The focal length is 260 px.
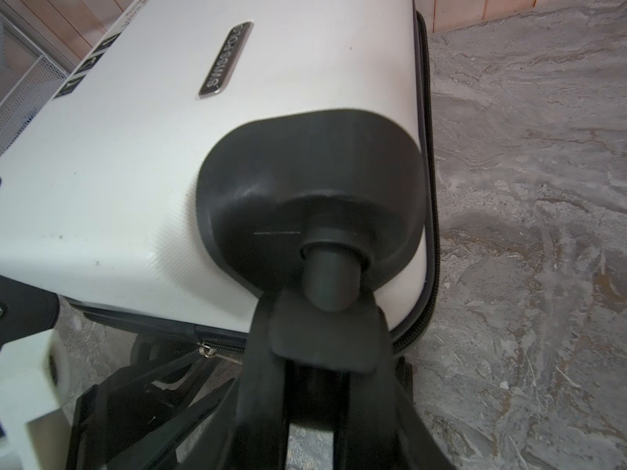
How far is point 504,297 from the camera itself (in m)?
0.249

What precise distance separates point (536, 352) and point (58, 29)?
2.960 ft

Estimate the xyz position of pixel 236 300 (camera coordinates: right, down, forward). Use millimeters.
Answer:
(-30, 24, 102)

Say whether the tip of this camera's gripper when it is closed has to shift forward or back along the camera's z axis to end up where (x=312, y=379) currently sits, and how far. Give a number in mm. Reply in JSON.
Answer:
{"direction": "back", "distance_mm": 27}

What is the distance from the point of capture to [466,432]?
0.724ft

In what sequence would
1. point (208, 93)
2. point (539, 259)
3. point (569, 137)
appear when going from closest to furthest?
point (208, 93) → point (539, 259) → point (569, 137)

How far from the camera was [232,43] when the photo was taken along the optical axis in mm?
142

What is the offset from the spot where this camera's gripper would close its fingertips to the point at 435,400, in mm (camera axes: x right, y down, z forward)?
(110, 87, 140)

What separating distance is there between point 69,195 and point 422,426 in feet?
0.517

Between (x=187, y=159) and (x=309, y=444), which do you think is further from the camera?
(x=187, y=159)

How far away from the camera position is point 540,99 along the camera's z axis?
31.5 cm

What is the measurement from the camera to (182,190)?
93 millimetres

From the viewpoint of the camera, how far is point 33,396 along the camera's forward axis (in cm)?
12.0

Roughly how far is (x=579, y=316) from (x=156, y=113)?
339mm

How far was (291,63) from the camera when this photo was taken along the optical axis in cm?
11.8

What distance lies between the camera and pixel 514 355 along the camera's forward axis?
0.758 ft

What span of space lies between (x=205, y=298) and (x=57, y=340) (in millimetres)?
114

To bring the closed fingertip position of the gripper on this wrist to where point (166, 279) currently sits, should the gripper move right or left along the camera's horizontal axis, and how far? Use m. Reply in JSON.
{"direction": "left", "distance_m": 0.048}

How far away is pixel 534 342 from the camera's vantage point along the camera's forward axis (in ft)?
0.757

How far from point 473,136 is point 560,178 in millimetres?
96

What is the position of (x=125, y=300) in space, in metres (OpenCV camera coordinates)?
(-0.086, 0.028, 0.118)

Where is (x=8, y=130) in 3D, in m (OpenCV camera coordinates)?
(-0.540, -0.174, 0.444)

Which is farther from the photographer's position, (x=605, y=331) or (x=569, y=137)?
(x=569, y=137)

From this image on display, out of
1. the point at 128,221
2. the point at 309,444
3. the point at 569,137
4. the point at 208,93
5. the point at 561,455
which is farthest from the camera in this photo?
the point at 569,137

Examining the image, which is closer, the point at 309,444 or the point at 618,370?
the point at 309,444

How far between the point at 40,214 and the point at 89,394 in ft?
0.482

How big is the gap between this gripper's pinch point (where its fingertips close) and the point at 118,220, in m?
0.087
